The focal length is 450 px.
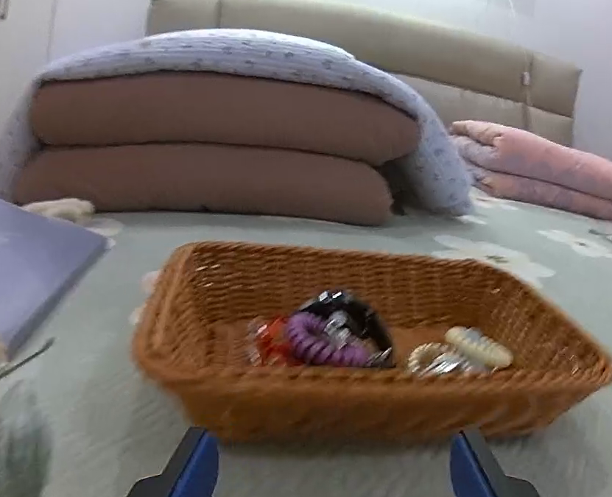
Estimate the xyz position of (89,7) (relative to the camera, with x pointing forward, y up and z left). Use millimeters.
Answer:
(1658, 1102, 962)

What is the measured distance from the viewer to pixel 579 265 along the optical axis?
2.245 feet

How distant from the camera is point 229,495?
0.199 m

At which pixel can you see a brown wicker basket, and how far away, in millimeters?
[272,394], 190 millimeters

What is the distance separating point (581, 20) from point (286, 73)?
2.013 metres

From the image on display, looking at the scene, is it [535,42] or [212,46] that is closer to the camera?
[212,46]

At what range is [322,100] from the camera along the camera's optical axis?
692 mm

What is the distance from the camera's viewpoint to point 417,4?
1.782 m

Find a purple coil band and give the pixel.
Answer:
[320,344]

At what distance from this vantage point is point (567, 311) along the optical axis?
1.561 ft

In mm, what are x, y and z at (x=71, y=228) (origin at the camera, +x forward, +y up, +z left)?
(487, 32, 276)

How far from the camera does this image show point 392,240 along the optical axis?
66.3 cm

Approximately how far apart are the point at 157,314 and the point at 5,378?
0.138 meters

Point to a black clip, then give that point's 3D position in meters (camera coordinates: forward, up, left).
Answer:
(354, 314), at (0.286, -0.042, -0.031)

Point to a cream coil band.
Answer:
[484,348]

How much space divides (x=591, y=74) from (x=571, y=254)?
1738mm

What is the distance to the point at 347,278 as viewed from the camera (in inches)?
14.54

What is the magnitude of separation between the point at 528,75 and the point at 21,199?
1.920m

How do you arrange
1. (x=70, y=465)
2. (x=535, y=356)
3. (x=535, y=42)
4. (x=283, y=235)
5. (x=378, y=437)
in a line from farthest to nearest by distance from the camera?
(x=535, y=42), (x=283, y=235), (x=535, y=356), (x=378, y=437), (x=70, y=465)

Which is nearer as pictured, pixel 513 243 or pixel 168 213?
pixel 168 213

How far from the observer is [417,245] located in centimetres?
64.9
